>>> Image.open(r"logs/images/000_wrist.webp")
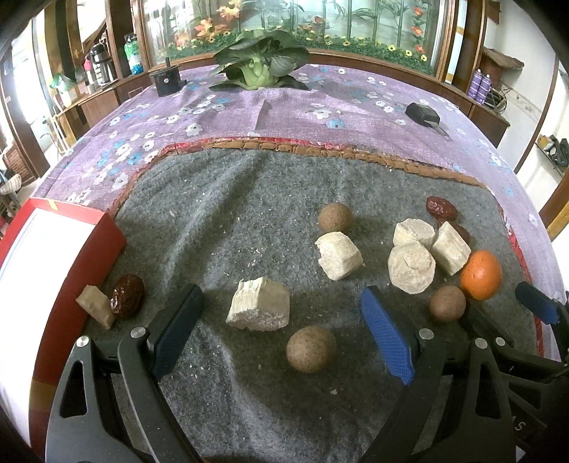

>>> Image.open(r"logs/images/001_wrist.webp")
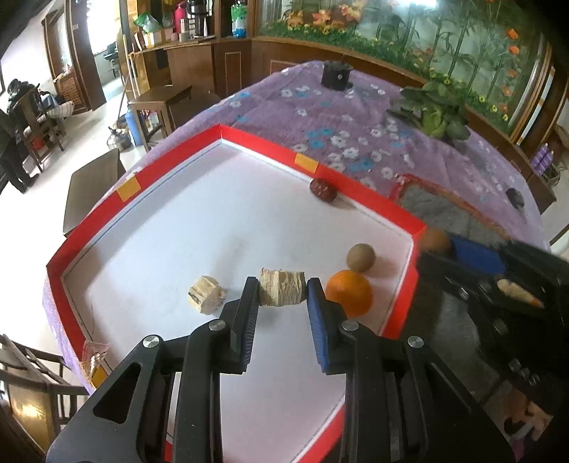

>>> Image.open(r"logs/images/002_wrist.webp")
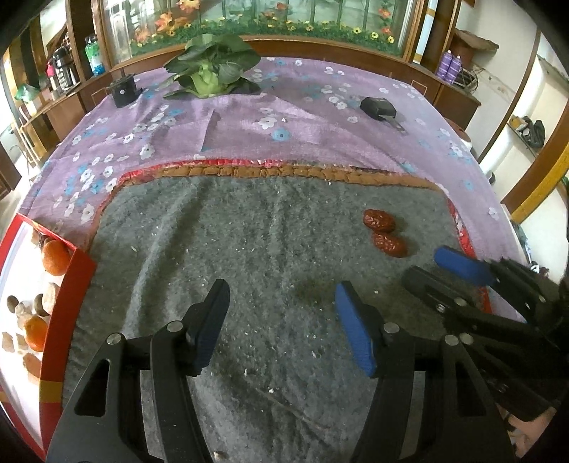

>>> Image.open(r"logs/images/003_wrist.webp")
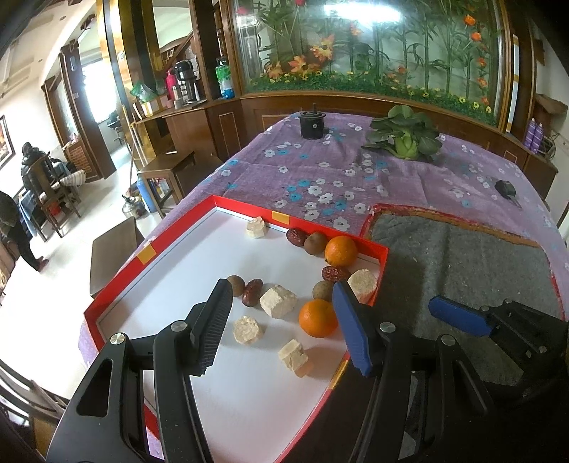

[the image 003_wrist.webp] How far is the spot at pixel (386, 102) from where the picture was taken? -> 995 millimetres
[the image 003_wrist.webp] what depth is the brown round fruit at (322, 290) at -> 192 millimetres
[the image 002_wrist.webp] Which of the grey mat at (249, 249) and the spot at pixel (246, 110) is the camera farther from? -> the spot at pixel (246, 110)
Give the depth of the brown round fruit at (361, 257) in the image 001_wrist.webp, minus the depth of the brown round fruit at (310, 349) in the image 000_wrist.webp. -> 74 millimetres
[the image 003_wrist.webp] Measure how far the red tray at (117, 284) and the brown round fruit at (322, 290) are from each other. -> 247 millimetres
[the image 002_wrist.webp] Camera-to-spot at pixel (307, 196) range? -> 194 millimetres
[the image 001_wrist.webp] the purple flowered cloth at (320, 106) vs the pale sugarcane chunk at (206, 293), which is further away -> the purple flowered cloth
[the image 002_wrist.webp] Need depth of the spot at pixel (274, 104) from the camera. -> 283 millimetres
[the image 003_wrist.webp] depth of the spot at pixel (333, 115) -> 631 millimetres
